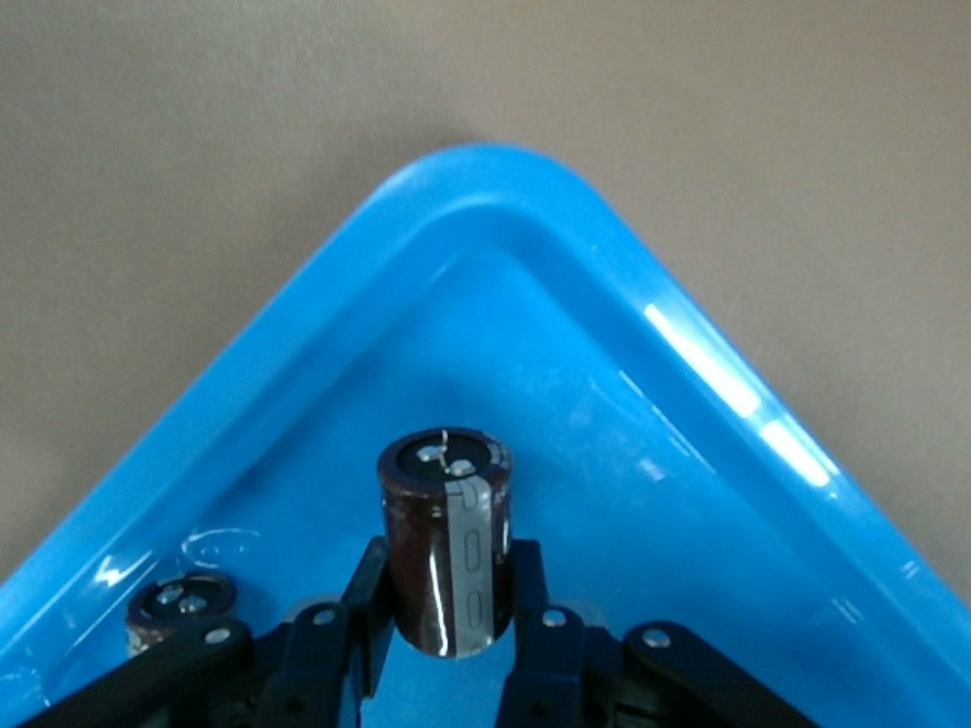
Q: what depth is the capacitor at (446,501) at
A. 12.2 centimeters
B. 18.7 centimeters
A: A
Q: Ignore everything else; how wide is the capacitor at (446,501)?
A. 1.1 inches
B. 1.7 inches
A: A
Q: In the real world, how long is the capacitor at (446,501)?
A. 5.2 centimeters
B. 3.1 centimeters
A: A
